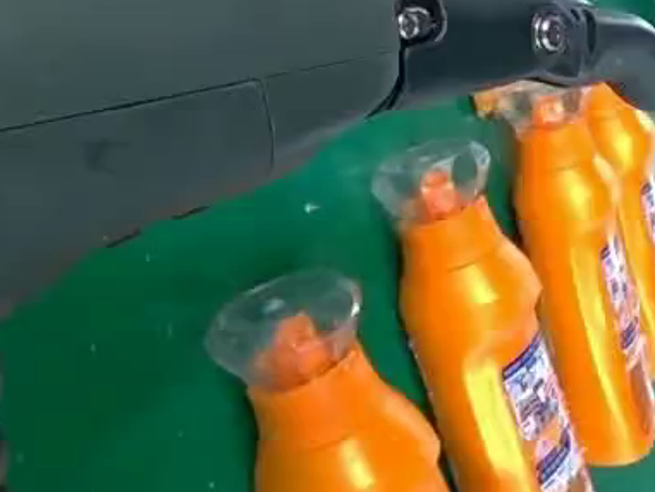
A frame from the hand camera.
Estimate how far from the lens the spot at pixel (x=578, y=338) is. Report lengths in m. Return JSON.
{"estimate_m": 0.485}
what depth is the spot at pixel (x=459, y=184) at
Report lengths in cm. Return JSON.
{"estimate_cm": 35.7}
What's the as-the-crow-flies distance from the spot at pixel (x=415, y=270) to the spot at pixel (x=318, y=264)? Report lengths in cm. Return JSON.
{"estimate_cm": 4.9}
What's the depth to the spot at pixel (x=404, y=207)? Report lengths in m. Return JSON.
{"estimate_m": 0.364}
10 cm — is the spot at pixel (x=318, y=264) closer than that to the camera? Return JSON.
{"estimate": false}
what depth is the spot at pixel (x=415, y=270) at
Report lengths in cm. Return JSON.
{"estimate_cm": 37.4}
